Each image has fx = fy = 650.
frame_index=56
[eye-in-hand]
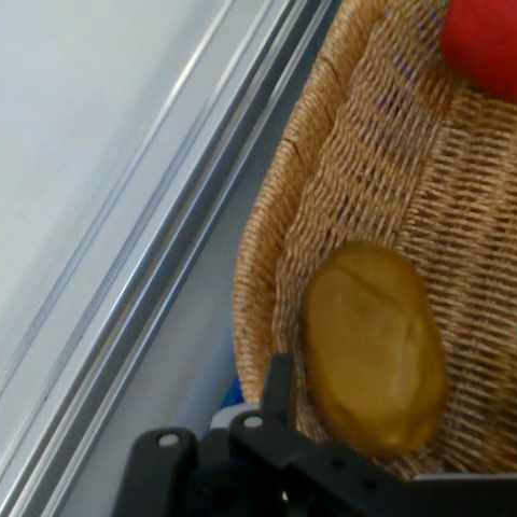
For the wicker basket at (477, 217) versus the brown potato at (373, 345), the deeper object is the wicker basket.
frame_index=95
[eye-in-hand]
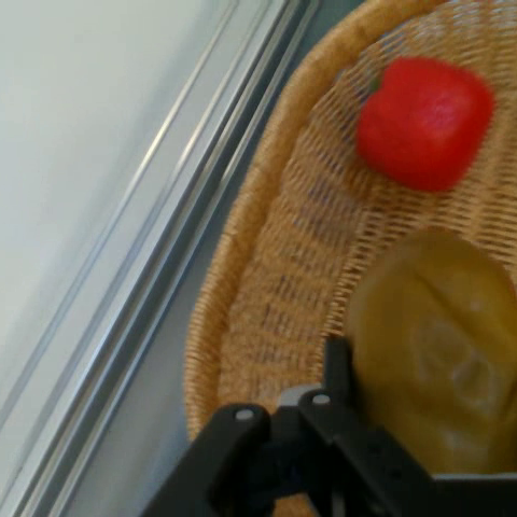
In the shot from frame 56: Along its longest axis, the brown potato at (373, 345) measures 8.7 cm.
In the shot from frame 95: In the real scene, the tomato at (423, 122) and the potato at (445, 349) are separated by 20.4 cm, point to point.
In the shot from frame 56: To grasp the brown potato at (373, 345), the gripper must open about 5.5 cm.
